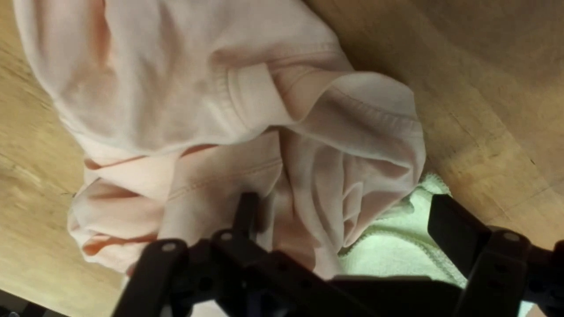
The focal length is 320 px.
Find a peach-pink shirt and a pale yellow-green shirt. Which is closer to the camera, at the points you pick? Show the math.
Peach-pink shirt: pixel (211, 132), depth ≈ 12.8 cm
Pale yellow-green shirt: pixel (396, 252), depth ≈ 19.9 cm
Compare the depths: 12.8 < 19.9
Closer: peach-pink shirt
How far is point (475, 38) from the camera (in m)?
0.161
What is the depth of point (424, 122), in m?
0.187
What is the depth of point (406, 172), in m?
0.170
